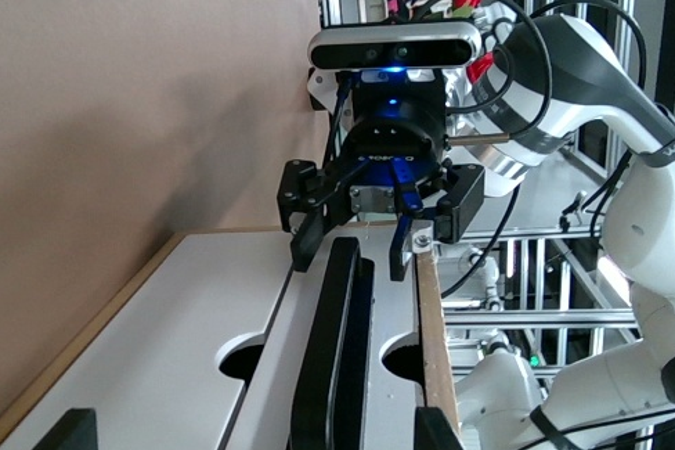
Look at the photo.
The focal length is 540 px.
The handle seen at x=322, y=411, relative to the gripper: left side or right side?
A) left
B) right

B) right

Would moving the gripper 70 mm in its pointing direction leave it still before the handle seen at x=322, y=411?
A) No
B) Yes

A) No

